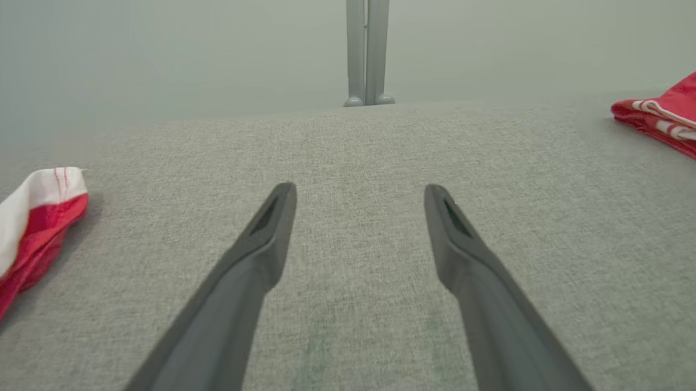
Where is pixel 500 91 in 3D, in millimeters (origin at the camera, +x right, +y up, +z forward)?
(332, 227, 687)

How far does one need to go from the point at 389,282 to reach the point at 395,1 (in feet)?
1.787

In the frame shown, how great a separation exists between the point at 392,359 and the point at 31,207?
20.6 cm

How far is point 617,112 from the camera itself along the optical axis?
10.73 inches

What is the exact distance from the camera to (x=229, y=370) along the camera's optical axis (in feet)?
0.212

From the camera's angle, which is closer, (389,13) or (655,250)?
(655,250)

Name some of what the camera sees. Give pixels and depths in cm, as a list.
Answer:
- metal post [367, 23]: 55.9 cm

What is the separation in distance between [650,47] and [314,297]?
0.950 metres

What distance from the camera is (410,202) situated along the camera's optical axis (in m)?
0.195

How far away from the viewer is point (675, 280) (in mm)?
149

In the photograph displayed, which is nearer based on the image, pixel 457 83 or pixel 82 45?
pixel 82 45

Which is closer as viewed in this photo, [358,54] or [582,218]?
[582,218]

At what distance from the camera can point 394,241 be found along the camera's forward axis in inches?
6.77

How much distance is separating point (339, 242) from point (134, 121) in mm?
596

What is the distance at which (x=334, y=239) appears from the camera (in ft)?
0.573

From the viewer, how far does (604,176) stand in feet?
0.693

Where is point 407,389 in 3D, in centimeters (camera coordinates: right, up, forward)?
(2.2, -7.1, 12.0)

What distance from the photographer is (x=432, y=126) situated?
0.278 metres
